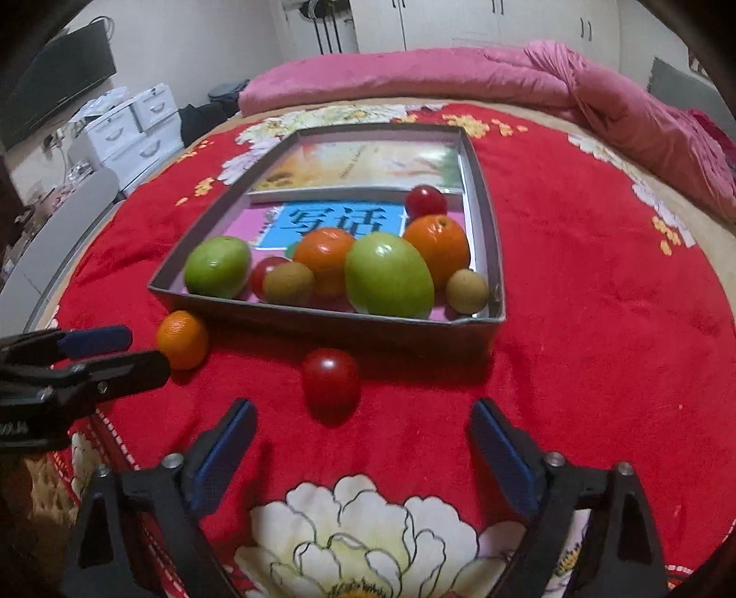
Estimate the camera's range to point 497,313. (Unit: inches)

From the lens, point 497,313 is about 4.8 inches away.

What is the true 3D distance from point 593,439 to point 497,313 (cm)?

In the real scene, point 593,439 and point 497,313 are separated by 8.3 centimeters, point to point.

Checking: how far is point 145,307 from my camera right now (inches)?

The z-distance from the camera to point 145,307 is 7.6 inches.

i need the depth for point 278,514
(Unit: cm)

The depth of point 278,514 is 10.6 centimeters.

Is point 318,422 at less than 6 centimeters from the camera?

Nope.

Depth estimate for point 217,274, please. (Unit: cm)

Point 217,274 lies at roughly 15.3 centimeters from the camera.

